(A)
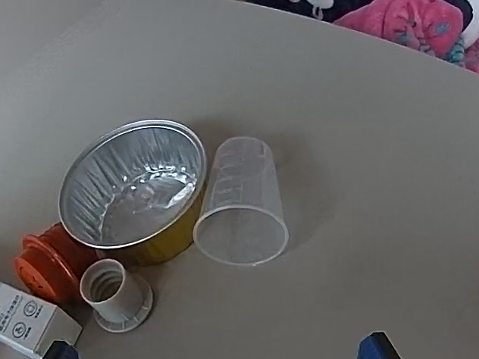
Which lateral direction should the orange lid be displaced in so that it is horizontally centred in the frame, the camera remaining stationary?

Right.

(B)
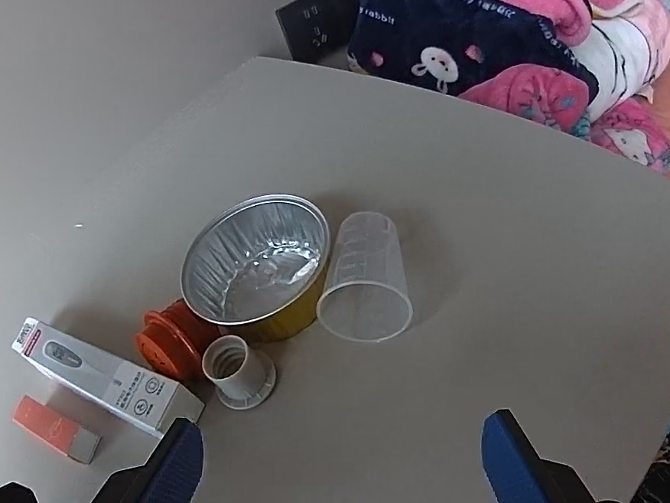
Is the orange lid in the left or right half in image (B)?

Left.

